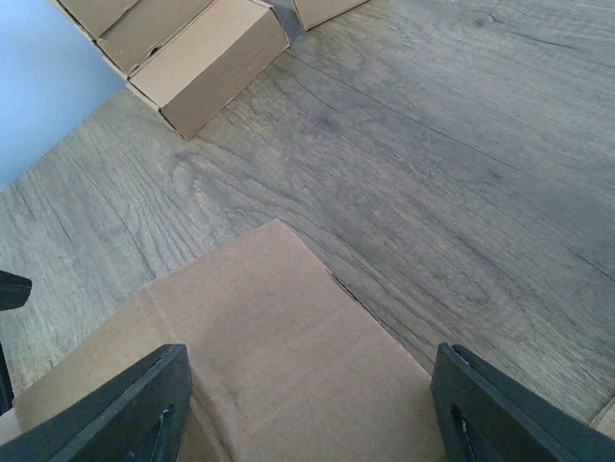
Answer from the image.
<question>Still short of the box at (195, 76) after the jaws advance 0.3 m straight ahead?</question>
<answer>yep</answer>
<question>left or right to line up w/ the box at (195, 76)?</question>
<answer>left</answer>
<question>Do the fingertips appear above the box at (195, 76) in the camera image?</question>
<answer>nope</answer>
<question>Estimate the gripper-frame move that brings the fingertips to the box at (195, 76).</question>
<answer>0.132 m to the left; 0.051 m up; 0.384 m forward</answer>
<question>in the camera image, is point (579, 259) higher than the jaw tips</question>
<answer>yep</answer>
